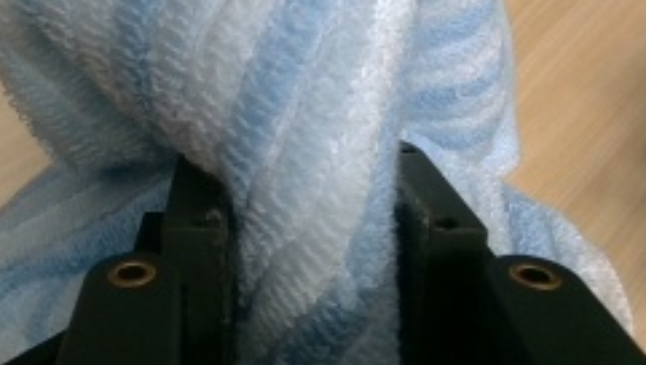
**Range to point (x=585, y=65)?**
356mm

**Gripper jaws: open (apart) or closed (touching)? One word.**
Open

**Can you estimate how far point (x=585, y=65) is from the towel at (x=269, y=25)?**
322mm

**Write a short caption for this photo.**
A blue and white striped cloth is bunched up at a black gripper, above a light wood-look surface.

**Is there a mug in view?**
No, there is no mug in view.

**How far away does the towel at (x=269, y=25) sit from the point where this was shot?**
79mm

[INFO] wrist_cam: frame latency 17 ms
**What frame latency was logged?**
17 ms

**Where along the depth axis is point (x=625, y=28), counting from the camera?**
376mm

